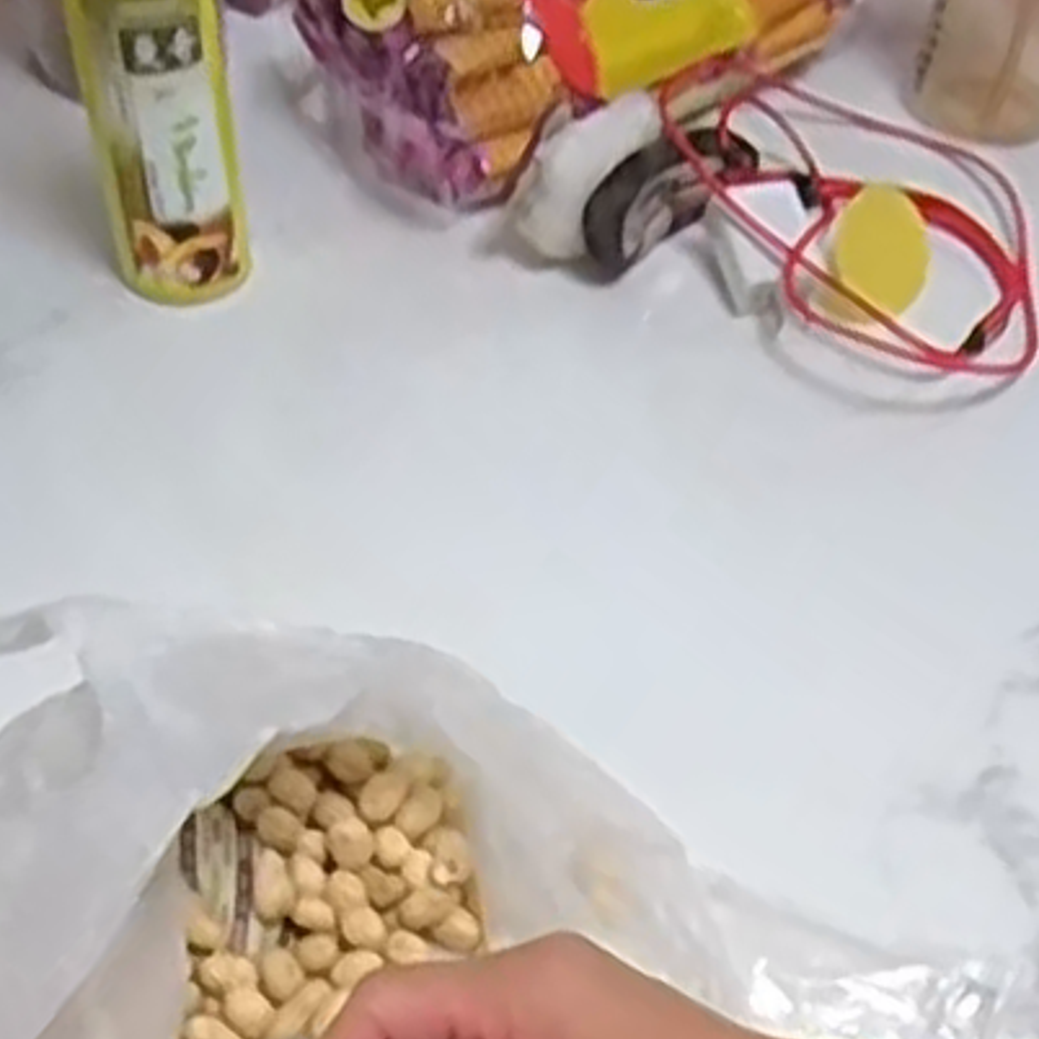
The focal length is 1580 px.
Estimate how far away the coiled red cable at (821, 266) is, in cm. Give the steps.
Endpoints: (663, 130), (1035, 281)
True span ≈ 17.4 cm
Apparent span = √((1035 - 663)² + (281 - 130)²) = 401 px
Distance from the camera = focal length × true span / apparent span = 1580 × 17.4 / 401 = 68.6 cm
